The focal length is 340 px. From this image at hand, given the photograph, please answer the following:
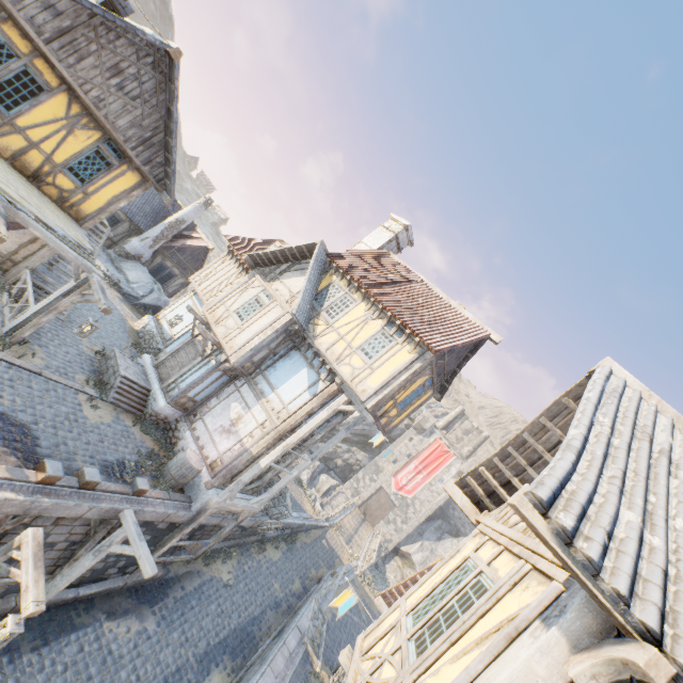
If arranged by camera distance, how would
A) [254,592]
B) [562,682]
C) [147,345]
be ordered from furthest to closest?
[147,345] > [254,592] > [562,682]

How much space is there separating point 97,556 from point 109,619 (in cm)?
330

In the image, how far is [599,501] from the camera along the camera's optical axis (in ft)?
10.1

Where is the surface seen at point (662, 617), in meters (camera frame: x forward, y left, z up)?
(2.42, -2.28, -1.96)

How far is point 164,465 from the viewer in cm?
1180

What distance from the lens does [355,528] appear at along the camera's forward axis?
33.0 metres

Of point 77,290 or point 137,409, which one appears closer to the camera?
point 77,290

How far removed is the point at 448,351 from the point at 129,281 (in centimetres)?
2014

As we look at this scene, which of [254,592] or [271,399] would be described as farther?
[254,592]

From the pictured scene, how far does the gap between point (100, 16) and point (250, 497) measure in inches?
636

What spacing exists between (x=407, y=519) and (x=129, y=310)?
1481 inches

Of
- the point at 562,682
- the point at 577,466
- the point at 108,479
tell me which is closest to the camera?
the point at 562,682

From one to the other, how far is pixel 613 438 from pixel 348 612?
62.6 ft

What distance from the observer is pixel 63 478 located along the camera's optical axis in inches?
316

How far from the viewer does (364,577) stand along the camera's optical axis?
938 inches

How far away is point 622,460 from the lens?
3707 millimetres

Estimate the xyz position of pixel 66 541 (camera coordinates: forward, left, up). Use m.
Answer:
(8.71, 7.01, -5.10)

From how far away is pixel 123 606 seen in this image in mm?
10789

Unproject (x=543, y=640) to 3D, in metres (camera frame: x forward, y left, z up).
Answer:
(2.78, -1.65, -2.44)

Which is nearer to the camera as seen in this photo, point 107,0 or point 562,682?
point 562,682

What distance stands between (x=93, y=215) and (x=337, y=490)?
40.1 m

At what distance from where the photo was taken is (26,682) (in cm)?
788

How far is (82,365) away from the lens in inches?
478
